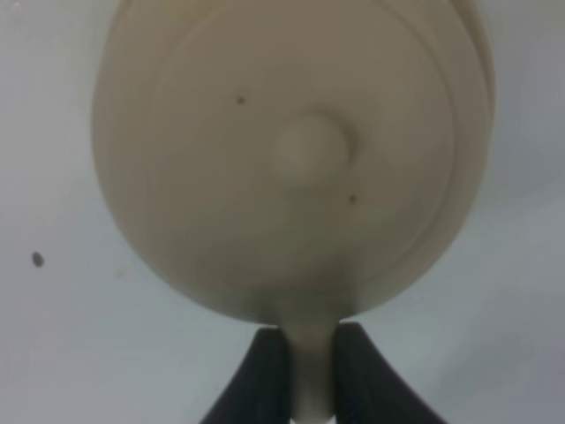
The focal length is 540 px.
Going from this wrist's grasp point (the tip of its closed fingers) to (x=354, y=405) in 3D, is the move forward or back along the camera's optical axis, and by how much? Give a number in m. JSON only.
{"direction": "back", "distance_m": 0.031}

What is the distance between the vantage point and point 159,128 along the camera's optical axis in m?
0.139

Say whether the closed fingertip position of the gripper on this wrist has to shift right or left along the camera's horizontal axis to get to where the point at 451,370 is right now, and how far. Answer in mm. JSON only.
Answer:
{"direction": "right", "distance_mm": 59}

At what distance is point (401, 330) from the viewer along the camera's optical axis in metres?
0.195

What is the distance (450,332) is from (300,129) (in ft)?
0.351

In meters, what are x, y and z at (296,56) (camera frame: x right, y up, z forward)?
(0.003, 0.038, 0.132)

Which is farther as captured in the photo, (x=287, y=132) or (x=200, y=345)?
(x=200, y=345)

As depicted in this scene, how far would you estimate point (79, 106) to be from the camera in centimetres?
15.6

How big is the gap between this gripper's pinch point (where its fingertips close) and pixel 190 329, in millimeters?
70

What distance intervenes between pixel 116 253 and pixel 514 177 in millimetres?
135

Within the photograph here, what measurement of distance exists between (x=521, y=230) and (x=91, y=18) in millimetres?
155

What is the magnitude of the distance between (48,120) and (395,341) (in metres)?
0.137

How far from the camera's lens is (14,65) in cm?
15.5

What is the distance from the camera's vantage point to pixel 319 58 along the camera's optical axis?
0.433 feet

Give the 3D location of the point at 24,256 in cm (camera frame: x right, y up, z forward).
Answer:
(-8.1, -1.4, 17.0)

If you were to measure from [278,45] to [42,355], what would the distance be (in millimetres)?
127

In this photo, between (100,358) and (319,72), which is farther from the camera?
(100,358)

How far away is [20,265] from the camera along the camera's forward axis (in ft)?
0.559

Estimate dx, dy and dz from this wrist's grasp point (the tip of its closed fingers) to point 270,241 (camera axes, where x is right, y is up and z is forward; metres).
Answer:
(-0.006, 0.022, 0.022)

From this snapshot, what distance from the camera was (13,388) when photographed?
181mm

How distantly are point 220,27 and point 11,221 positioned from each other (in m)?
0.090

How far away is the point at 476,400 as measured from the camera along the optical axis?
0.205m

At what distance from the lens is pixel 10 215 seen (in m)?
0.166

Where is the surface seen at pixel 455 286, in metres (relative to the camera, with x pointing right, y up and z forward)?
(0.061, -0.026, 0.194)
